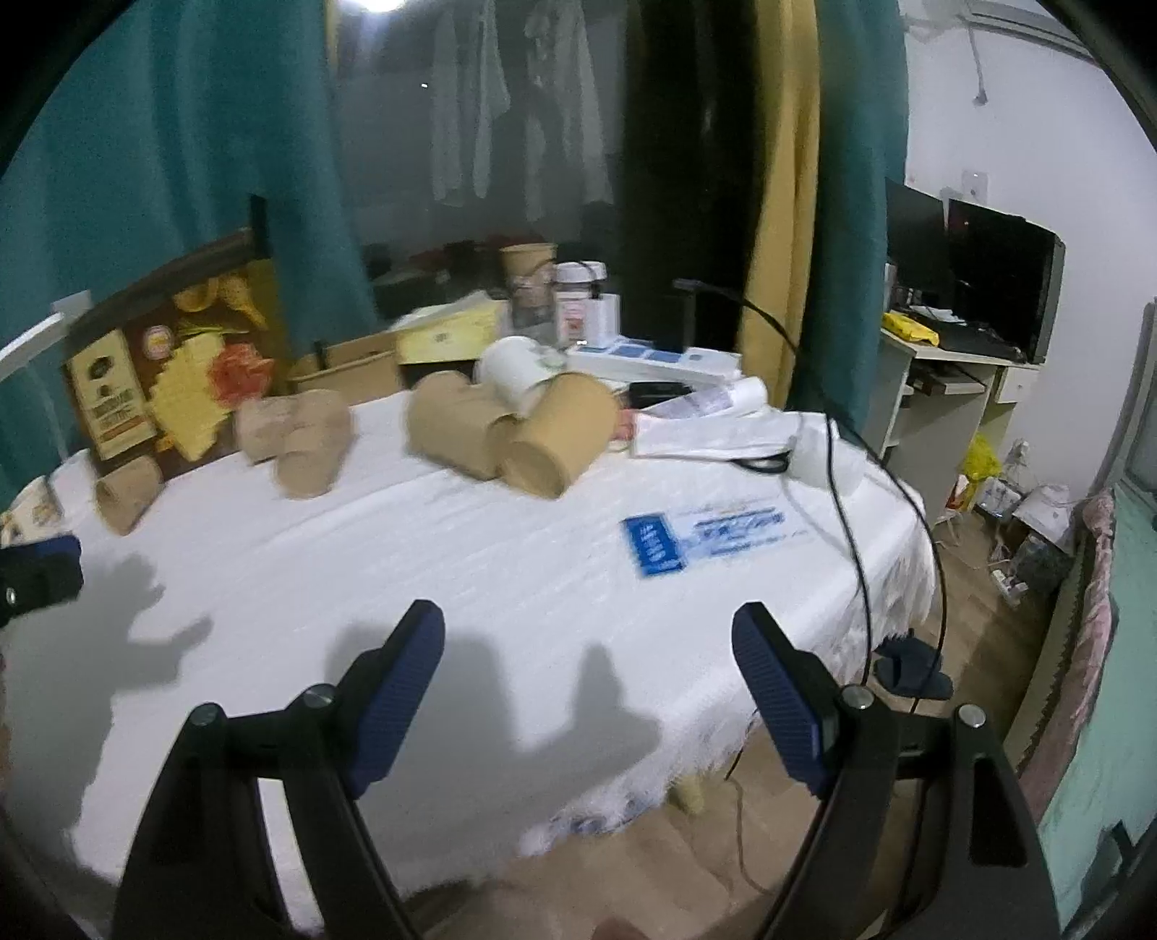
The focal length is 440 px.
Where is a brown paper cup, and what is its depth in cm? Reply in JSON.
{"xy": [568, 429], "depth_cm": 30.4}
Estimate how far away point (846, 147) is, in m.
0.544
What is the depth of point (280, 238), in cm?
40.9
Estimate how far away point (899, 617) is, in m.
0.346
